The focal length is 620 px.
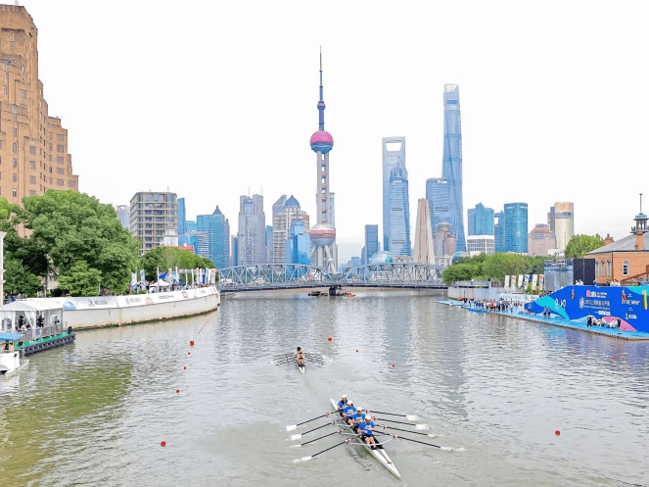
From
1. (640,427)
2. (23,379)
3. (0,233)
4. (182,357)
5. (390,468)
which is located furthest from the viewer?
(0,233)

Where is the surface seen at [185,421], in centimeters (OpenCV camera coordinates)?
(-817, 1055, 3674)

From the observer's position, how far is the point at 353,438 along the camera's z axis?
31.3 m

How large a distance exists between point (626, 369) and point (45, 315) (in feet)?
198

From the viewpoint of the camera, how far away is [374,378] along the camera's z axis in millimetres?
50969

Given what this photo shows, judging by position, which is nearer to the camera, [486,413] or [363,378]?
[486,413]

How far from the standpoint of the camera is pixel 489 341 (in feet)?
244

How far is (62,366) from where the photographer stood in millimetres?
55524

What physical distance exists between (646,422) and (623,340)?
125 feet

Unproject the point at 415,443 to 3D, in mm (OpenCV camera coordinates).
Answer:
(4699, 10287, 31349)

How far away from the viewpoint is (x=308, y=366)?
56.9 metres

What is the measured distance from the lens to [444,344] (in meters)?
73.7

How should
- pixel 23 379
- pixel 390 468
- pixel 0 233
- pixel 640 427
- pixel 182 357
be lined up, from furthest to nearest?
pixel 0 233
pixel 182 357
pixel 23 379
pixel 640 427
pixel 390 468

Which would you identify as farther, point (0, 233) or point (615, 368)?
point (0, 233)

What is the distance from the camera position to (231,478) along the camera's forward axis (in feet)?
88.4

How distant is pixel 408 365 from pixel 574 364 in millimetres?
15035

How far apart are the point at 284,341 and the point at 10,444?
161 ft

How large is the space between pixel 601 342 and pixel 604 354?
9.48 metres

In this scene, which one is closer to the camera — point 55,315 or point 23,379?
point 23,379

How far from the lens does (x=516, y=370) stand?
172ft

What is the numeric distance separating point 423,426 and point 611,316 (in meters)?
54.8

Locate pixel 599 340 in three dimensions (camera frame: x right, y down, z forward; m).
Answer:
(32.06, 11.32, 70.05)

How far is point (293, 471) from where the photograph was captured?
27.6 m
